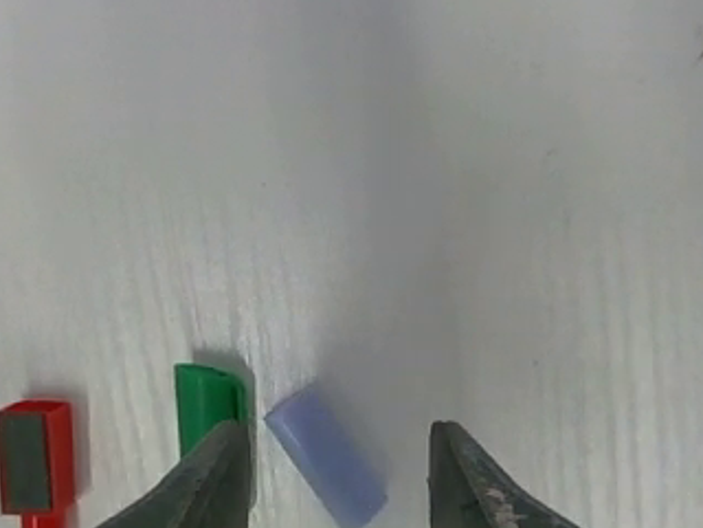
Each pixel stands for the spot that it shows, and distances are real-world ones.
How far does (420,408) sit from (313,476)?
0.088ft

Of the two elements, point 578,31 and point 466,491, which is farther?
point 578,31

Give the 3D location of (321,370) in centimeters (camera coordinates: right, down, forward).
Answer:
(-0.6, 2.3, 18.2)

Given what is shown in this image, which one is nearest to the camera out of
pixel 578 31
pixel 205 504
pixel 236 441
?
pixel 205 504

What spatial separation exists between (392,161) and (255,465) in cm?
7.1

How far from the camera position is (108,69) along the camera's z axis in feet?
0.597

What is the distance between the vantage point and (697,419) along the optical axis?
0.175 m

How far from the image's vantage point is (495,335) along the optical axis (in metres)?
0.178

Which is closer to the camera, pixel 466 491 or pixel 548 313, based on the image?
pixel 466 491

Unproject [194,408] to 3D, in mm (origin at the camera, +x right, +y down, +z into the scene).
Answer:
(-33, 30, 176)

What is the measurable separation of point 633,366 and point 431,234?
0.163 feet

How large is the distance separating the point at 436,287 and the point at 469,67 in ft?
0.146

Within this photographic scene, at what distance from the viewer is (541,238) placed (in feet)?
0.577

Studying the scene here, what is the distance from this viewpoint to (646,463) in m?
0.177

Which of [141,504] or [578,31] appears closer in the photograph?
[141,504]

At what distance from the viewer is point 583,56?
173 millimetres

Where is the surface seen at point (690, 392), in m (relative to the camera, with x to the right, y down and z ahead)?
(0.070, 0.027, 0.175)

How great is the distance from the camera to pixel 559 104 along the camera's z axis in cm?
17.4

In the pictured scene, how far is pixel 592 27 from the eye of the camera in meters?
0.172

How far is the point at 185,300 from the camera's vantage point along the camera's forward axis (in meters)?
0.184

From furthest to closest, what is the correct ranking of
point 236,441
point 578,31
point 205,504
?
point 578,31
point 236,441
point 205,504

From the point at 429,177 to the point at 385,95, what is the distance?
1.9 centimetres
